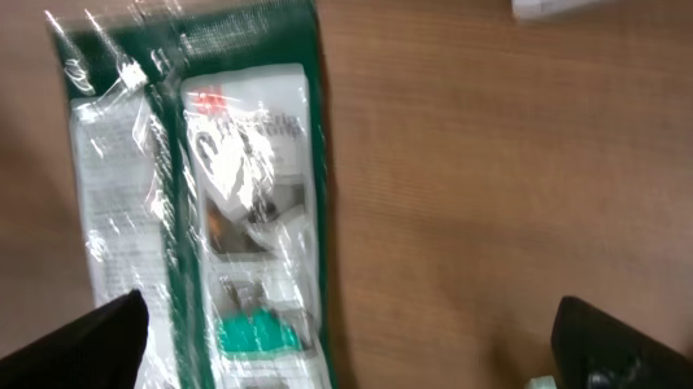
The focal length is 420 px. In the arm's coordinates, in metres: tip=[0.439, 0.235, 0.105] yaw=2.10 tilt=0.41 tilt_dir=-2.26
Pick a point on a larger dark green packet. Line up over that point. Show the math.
Larger dark green packet: pixel (194, 84)
Spot straight below the gripper: (384, 222)
Gap right in the picture ≈ -0.094 m
Gap up in the picture ≈ 0.067 m
Picture right, in the arm's axes = (cos(yaw), sin(yaw)) = (cos(2.10), sin(2.10)) = (-0.505, 0.863)
Picture up, in the arm's axes = (-sin(yaw), cos(yaw)) = (-0.863, -0.505)
Move = gap right * picture right + gap up * picture up = -0.094 * (-0.505, 0.863) + 0.067 * (-0.863, -0.505) = (-0.010, -0.115) m
Target = tip + move = (0.439, 0.235) + (-0.010, -0.115) = (0.429, 0.120) m
Length of the move = sqrt((-0.010)^2 + (-0.115)^2) = 0.115 m
Already lined up (within 0.02 m)? 0.115 >= 0.02, so no
